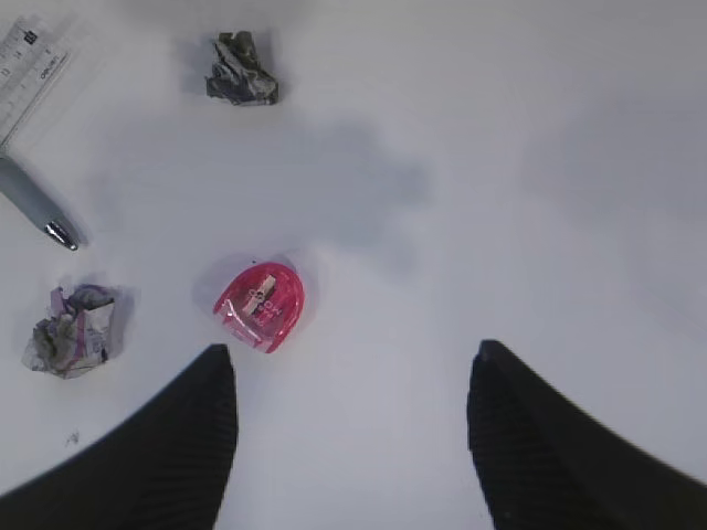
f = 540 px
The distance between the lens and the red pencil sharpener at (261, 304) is 25.8 cm.
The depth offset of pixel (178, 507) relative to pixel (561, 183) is -19.6 cm.
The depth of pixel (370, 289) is 27.5 cm.
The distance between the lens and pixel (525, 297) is 27.8 cm.
